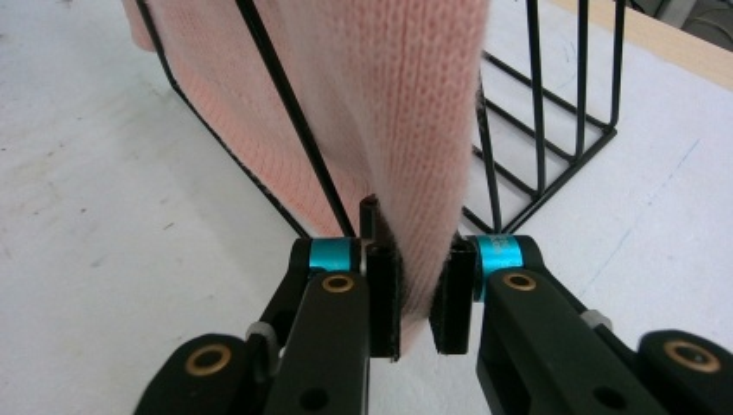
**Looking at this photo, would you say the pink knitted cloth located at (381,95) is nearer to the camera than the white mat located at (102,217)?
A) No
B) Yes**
B) Yes

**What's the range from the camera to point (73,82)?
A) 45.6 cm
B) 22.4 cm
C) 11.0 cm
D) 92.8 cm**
B) 22.4 cm

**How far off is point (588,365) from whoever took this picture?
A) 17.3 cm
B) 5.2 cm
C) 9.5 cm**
B) 5.2 cm

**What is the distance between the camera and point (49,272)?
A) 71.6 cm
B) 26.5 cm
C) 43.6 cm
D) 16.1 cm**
D) 16.1 cm

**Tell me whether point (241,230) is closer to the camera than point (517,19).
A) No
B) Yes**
B) Yes

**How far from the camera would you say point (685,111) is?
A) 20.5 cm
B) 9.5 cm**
A) 20.5 cm

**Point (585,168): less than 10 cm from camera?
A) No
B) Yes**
A) No

